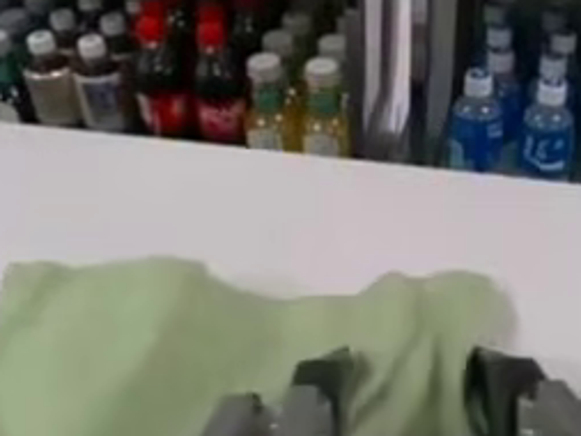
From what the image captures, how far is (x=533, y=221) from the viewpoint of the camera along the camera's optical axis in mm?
286

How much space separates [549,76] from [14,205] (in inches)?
26.87

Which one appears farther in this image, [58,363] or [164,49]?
[164,49]

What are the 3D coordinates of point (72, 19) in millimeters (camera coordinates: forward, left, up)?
(1031, 277, 257)

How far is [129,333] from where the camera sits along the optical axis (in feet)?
0.860

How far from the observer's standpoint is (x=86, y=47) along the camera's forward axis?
956 millimetres

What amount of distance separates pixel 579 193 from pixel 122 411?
19.0 cm

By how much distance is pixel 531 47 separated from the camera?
3.059 feet

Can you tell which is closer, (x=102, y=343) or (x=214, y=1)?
(x=102, y=343)

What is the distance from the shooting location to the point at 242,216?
0.303m

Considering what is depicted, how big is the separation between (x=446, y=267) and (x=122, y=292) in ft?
0.364

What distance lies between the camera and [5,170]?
0.341 m

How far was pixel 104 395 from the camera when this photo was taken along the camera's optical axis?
25.9cm

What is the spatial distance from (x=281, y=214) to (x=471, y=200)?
0.076 m

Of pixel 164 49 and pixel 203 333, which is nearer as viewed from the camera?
pixel 203 333

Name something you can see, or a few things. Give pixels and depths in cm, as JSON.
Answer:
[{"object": "fabric", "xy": [120, 379], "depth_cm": 26.1}]

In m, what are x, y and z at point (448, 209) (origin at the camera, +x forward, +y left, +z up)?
(0.296, -0.063, 0.003)

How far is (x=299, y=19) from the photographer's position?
990 mm
